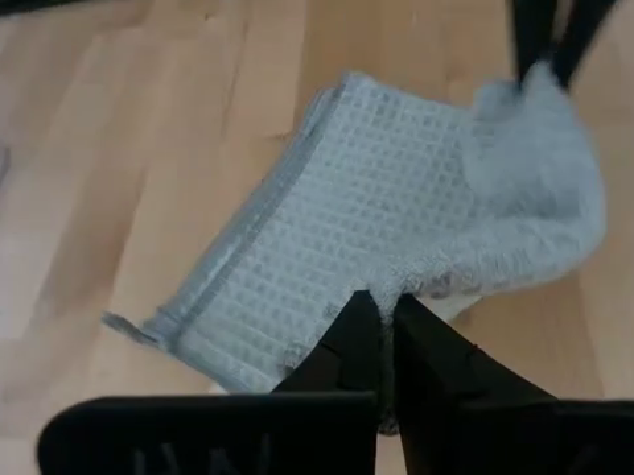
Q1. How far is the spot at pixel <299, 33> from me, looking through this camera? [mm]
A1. Around 303 mm.

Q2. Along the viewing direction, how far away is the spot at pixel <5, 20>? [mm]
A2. 421 mm from the camera.

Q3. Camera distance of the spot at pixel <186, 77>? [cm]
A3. Maybe 31.1 cm.

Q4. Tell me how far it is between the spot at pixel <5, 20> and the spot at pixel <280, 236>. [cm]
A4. Around 39.4 cm, point to point.

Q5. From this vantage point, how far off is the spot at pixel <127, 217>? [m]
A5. Roughly 0.262 m.

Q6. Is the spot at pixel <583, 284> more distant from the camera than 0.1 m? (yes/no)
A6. yes

